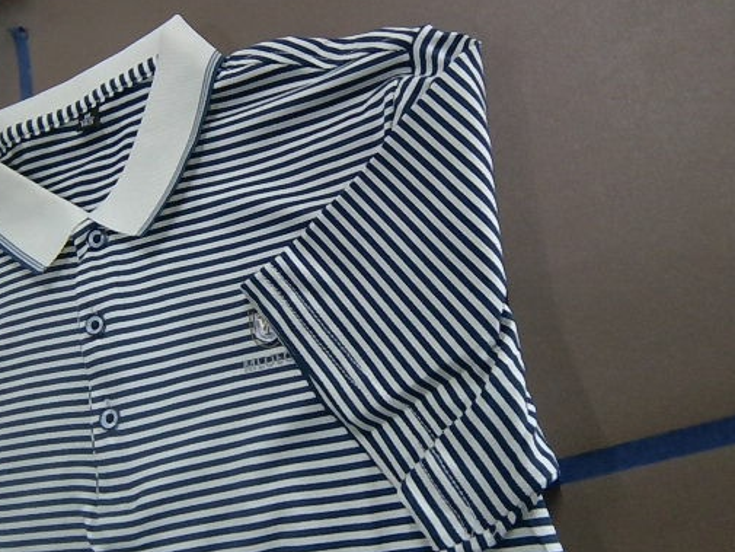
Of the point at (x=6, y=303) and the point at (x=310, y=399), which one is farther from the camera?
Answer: Comparing the point at (x=310, y=399) with the point at (x=6, y=303), the object at greater depth is the point at (x=6, y=303).
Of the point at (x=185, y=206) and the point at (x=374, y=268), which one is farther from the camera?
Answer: Comparing the point at (x=374, y=268) with the point at (x=185, y=206), the object at greater depth is the point at (x=185, y=206).
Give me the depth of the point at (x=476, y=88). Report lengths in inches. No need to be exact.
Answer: From where the picture was taken, the point at (x=476, y=88) is about 12 in away.
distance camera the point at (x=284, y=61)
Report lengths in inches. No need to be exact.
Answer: From the look of it, the point at (x=284, y=61) is 14 in from the camera.
